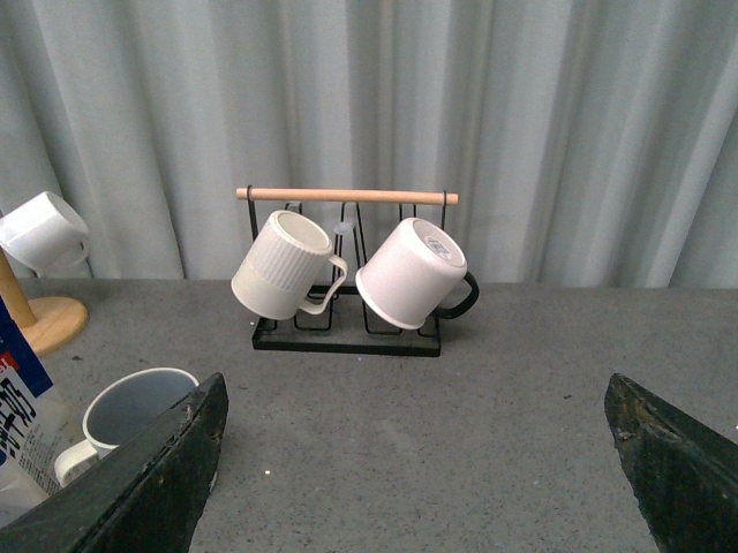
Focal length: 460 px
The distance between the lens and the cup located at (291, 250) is 46 cm.
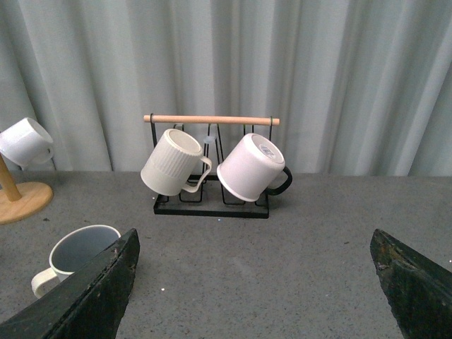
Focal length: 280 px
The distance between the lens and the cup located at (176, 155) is 46 cm.
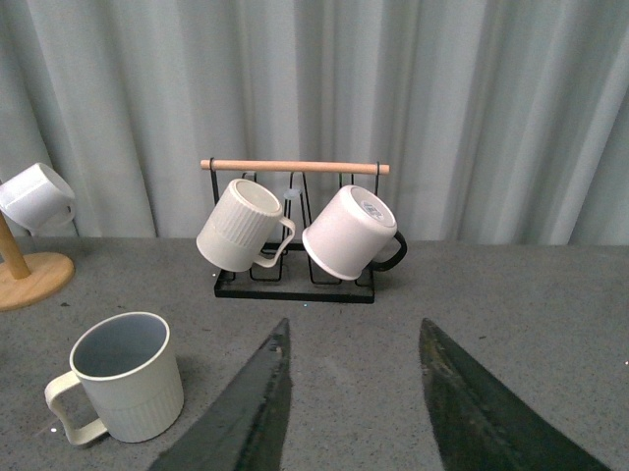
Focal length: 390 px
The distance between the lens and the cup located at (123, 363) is 38 cm.
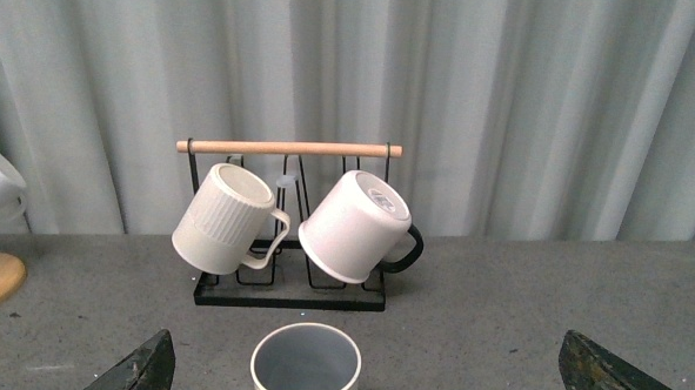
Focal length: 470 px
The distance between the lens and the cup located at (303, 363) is 41 cm.
